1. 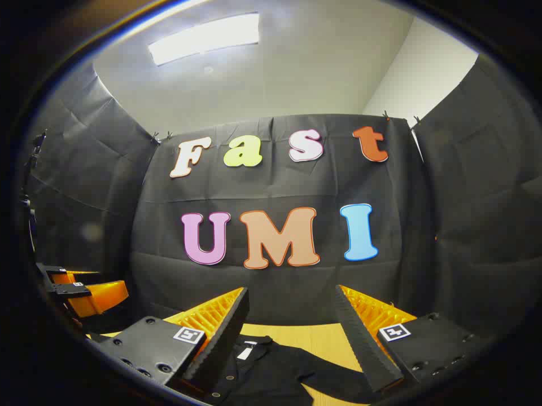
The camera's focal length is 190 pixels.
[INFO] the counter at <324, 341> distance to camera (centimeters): 51.2
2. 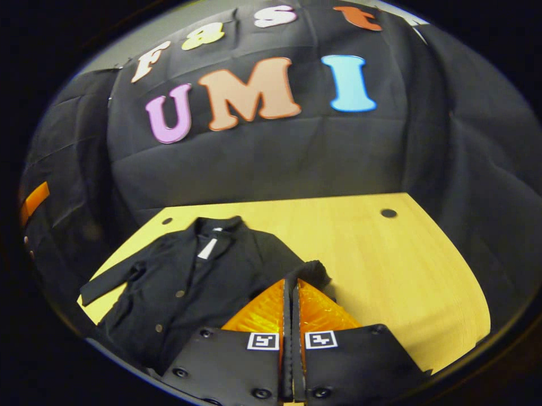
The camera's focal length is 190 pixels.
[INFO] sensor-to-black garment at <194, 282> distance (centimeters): 37.5
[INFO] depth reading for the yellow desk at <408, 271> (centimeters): 30.2
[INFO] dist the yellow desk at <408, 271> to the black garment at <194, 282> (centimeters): 49.9
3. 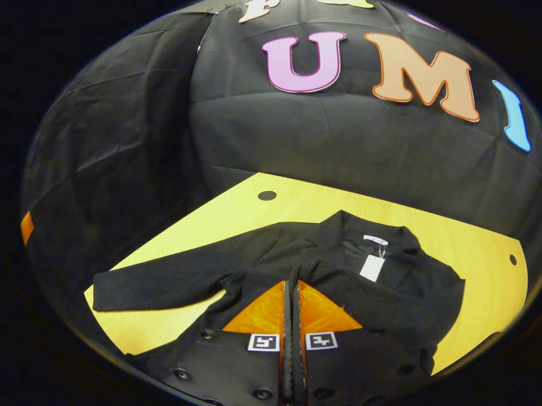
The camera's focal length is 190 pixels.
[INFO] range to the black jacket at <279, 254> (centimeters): 32.3
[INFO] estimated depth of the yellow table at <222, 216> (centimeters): 48.1
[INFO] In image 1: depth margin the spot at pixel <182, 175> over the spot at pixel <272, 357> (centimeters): 66.5
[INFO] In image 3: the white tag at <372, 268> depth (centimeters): 27.6
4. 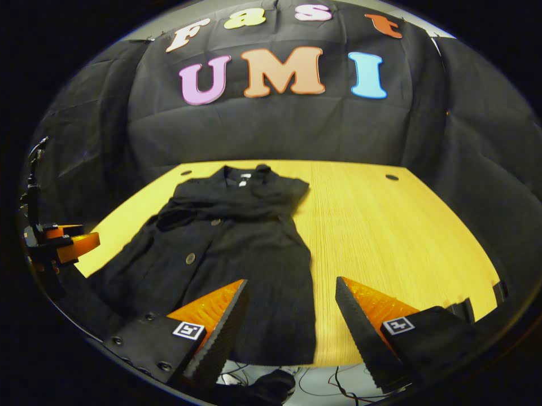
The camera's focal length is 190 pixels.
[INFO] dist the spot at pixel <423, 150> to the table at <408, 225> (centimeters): 66.3
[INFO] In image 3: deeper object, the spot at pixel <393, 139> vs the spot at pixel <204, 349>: spot at pixel <393, 139>
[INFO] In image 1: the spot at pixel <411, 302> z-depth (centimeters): 61.0
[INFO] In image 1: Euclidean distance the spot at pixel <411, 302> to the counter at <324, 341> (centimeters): 53.0
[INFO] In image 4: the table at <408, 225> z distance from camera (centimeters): 36.5
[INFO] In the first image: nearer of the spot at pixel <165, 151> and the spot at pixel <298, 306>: spot at pixel <298, 306>
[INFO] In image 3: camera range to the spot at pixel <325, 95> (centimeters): 48.4
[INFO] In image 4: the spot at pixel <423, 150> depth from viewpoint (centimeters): 68.6
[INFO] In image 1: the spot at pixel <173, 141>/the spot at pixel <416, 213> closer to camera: spot at pixel <416, 213>
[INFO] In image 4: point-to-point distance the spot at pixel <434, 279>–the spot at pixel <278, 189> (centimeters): 47.8
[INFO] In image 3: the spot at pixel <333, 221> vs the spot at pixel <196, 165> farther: spot at pixel <196, 165>
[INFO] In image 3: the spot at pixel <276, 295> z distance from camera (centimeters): 11.2
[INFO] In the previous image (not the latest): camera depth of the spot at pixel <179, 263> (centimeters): 31.8
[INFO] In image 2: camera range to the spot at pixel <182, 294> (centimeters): 34.4
